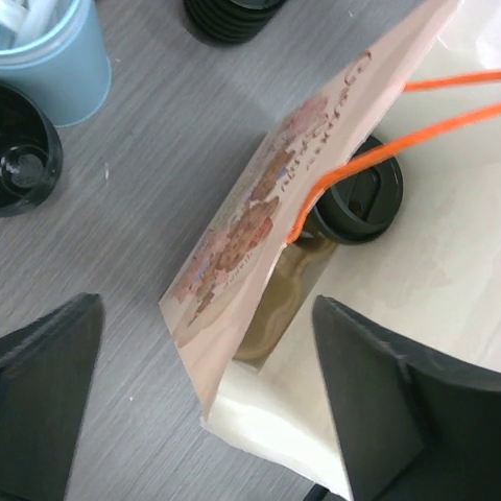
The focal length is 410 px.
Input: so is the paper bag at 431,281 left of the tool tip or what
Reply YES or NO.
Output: NO.
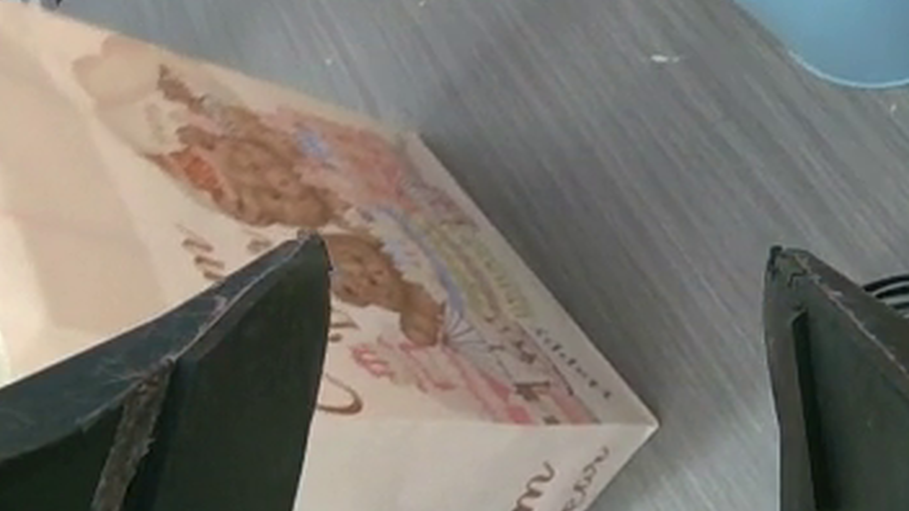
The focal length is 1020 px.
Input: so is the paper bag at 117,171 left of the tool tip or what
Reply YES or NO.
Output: YES.
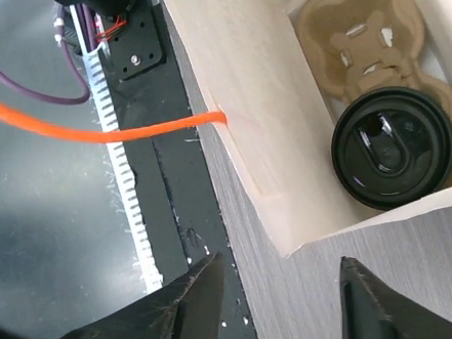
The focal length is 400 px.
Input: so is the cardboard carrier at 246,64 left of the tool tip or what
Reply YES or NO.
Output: YES.
